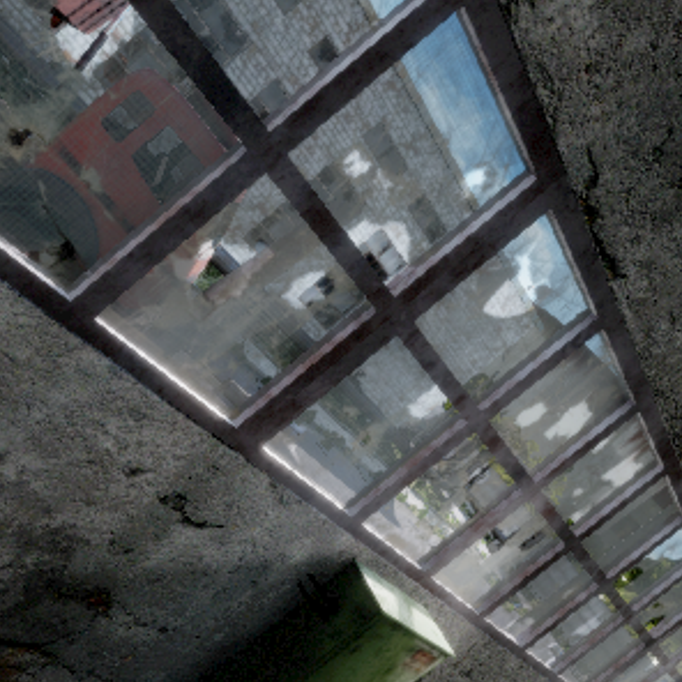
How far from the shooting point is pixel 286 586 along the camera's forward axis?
536 centimetres

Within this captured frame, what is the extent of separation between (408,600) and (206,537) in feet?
7.15

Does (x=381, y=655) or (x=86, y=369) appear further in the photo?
(x=381, y=655)

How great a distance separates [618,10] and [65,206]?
717cm

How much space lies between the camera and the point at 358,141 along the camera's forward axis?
31.1 metres

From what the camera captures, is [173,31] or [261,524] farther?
[261,524]

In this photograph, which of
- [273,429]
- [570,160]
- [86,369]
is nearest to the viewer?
[86,369]

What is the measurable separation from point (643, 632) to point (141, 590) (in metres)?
7.32

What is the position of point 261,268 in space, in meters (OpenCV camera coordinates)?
(-1.14, -1.04, 10.52)

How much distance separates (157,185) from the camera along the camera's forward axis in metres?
11.9

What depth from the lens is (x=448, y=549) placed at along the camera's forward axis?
619cm

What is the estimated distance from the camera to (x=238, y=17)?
2610 centimetres

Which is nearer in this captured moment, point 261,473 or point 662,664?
point 261,473

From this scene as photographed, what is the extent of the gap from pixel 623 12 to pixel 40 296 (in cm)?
315

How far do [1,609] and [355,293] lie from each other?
34273mm

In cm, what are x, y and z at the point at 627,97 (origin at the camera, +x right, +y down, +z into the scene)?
(157, -133, 405)

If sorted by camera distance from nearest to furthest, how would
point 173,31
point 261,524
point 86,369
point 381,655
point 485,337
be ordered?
point 173,31 < point 86,369 < point 261,524 < point 381,655 < point 485,337

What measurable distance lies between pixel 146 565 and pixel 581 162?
3542mm

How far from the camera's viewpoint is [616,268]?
488cm

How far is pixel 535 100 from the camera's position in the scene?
3.84m

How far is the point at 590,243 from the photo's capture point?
4.68 m

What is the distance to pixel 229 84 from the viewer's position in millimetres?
3102

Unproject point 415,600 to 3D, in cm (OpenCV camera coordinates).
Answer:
(63, 221, 631)
